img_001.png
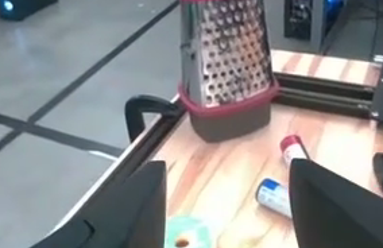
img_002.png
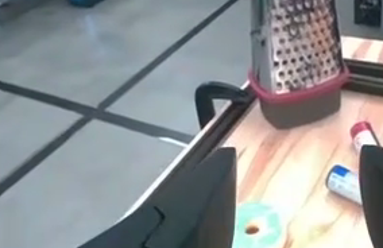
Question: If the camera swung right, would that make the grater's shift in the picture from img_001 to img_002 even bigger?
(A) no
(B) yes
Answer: (A) no

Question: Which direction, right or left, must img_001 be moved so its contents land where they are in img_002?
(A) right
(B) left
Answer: (A) right

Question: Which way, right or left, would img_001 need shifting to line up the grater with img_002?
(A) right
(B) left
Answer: (A) right

